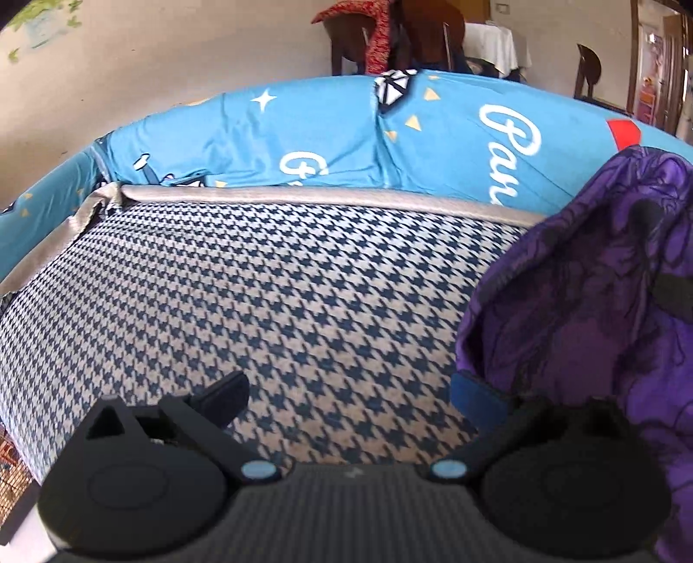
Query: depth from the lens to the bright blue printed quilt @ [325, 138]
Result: 41.6 cm
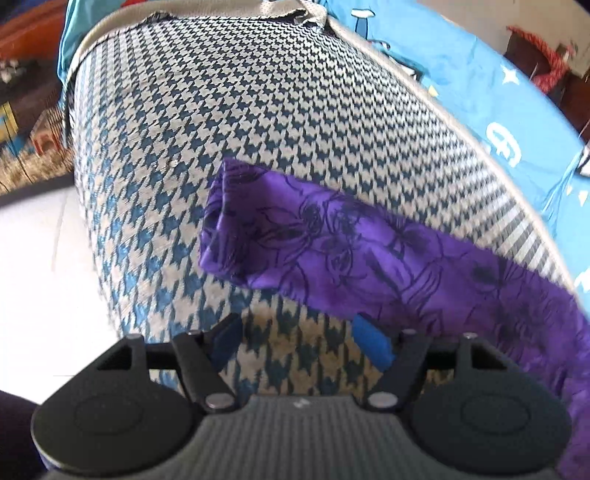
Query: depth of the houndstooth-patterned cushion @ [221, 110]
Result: 24.4 cm
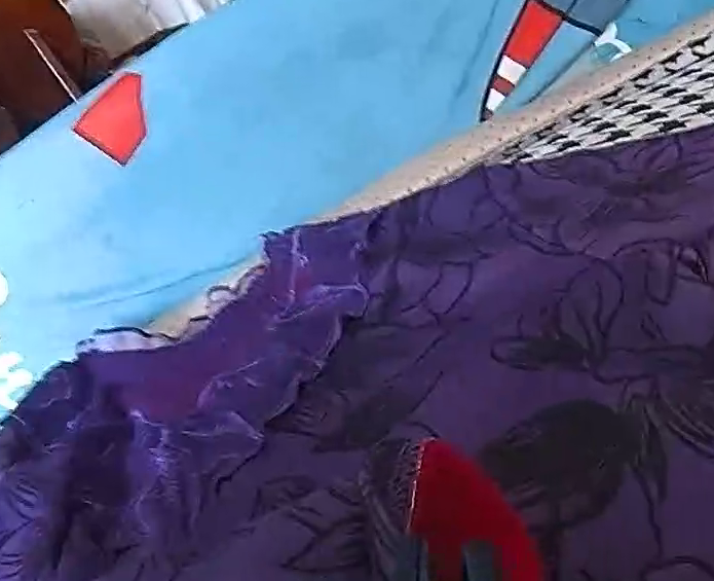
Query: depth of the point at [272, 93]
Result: 49.4 cm
